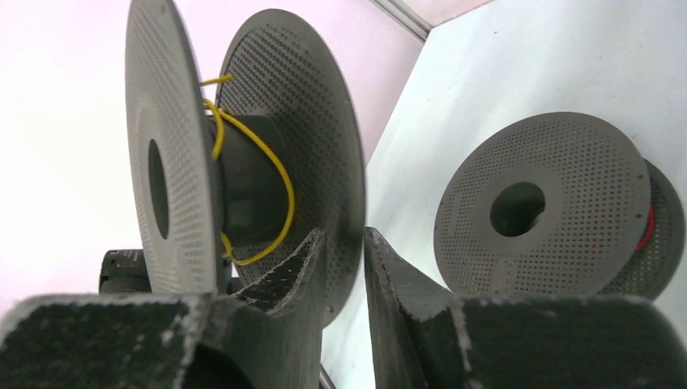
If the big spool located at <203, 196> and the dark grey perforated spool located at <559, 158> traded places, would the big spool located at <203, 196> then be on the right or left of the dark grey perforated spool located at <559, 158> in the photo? right
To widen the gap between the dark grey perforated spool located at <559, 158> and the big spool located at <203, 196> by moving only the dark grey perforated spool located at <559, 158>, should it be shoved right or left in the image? right
